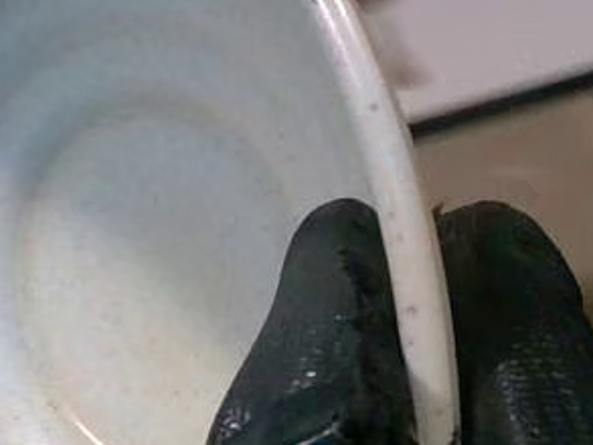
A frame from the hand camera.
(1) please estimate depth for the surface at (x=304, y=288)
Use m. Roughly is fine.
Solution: Close to 0.07 metres.
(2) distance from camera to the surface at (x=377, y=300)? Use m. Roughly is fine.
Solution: 0.07 metres or so.
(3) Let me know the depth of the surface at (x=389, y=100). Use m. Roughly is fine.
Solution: Maybe 0.07 metres.
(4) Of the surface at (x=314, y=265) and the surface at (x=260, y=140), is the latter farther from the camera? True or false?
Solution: True.
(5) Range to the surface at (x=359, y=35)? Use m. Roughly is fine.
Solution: Looks like 0.07 metres.
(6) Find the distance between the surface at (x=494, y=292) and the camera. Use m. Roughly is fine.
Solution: That's 0.07 metres.
